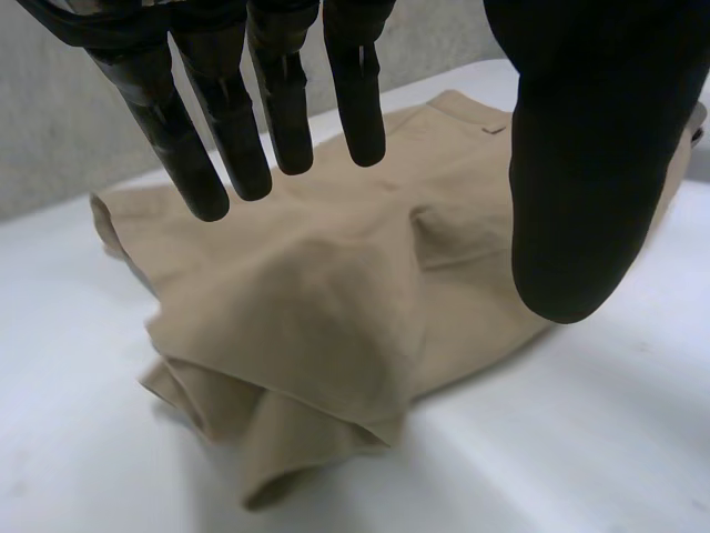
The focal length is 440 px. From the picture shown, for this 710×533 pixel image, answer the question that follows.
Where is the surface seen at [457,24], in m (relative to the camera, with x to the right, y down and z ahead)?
(0.218, -0.526, 0.927)

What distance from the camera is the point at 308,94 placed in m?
0.820

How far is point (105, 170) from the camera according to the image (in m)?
0.694

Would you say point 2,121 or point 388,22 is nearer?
point 2,121

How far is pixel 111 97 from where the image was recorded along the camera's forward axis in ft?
2.173

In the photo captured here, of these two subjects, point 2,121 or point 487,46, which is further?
point 487,46

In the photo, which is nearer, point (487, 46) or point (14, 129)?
point (14, 129)

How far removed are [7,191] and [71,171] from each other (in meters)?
0.089

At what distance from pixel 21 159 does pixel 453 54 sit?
83.3cm

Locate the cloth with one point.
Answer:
(333, 301)

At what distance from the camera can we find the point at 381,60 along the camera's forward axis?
2.841ft

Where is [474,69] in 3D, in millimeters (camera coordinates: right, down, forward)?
(258, -439, 946)

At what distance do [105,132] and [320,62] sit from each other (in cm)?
38.9

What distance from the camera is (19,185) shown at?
2.114 ft

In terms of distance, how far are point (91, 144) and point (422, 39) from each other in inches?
25.86

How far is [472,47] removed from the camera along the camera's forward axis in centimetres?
96.8

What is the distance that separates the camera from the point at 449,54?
94.6 cm

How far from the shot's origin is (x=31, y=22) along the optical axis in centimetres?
58.9
